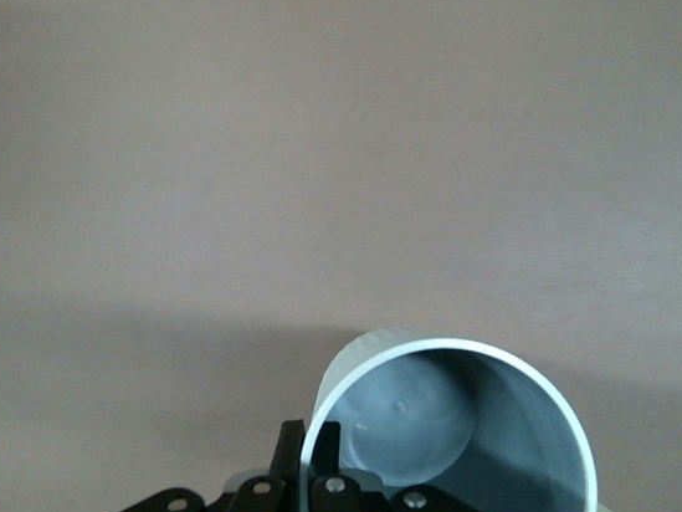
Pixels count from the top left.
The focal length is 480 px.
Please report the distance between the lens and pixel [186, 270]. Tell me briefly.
Roughly 0.307 meters.
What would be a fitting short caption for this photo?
Gripper holding an empty container
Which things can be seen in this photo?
A pale round container, black gripper fingers with metal screws, and a plain greyish-beige surface.
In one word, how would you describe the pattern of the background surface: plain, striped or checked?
Plain
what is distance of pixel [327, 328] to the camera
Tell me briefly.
Estimated at 0.289 meters.
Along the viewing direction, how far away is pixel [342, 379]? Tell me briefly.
0.136 meters from the camera.
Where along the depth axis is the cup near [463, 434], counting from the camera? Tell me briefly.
Somewhere near 0.204 meters.
